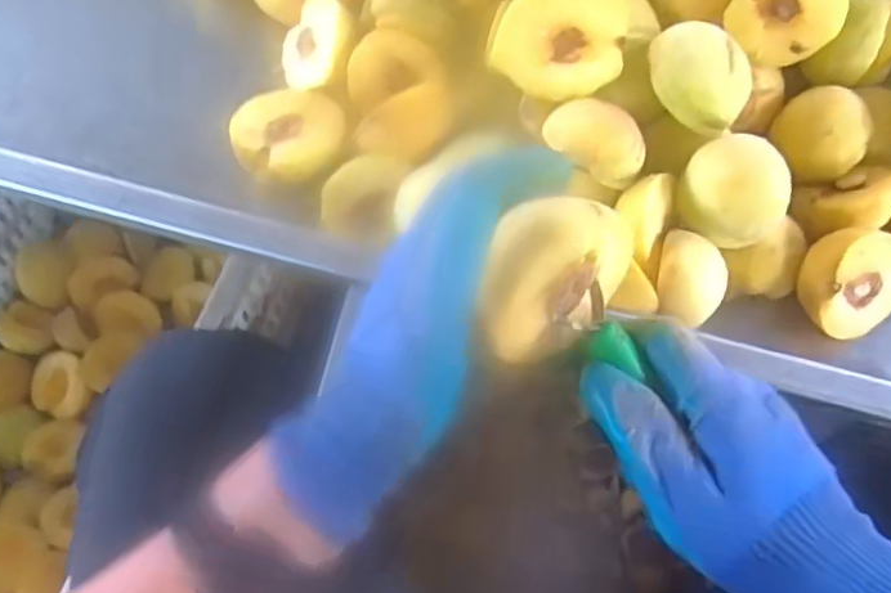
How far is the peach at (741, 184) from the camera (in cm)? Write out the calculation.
Opposite edges: (735, 133), (734, 249)
Actual span ~ 6.9 cm
Apparent span = sqrt((735 - 734)**2 + (249 - 133)**2) = 116 px
Focal length ~ 790 px
Distance = focal length * actual span / apparent span = 790 * 6.9 / 116 = 47.0 cm
